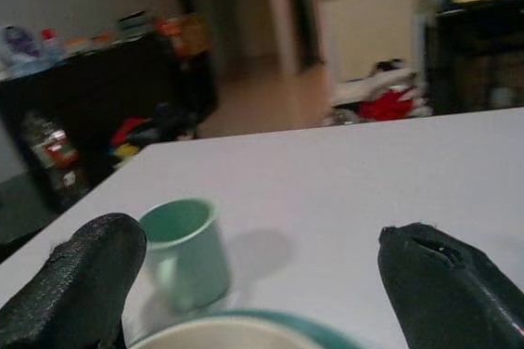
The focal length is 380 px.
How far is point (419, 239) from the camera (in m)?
0.09
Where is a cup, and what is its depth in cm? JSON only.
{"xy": [185, 251], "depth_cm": 29.0}
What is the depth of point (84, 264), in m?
0.07
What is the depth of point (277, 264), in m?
0.35
